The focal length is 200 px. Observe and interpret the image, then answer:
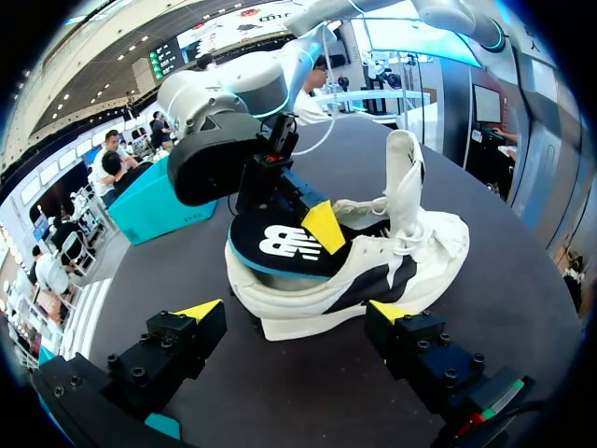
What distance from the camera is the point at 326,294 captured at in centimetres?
14.4

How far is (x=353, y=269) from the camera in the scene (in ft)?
0.450

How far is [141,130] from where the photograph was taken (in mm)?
5089

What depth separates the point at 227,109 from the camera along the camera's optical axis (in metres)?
0.189

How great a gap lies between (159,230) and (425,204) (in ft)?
1.974

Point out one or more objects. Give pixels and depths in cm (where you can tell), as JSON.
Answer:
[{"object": "shoe", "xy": [392, 267], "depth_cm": 15.0}, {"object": "tongue", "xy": [405, 176]}]

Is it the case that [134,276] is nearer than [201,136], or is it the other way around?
[201,136]

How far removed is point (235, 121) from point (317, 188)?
0.270m

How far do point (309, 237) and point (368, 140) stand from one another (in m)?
0.570

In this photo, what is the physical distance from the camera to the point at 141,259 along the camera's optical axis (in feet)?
1.242

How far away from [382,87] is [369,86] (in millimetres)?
204

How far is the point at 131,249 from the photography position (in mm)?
429

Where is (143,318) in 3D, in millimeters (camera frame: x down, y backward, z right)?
(160, -245, -273)

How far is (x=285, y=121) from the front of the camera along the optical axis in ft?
0.458

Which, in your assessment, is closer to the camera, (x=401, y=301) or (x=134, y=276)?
(x=401, y=301)

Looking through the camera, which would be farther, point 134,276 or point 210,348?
point 134,276

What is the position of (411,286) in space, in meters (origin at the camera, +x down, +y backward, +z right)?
(0.055, -0.161, 0.111)

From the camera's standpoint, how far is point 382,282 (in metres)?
0.154
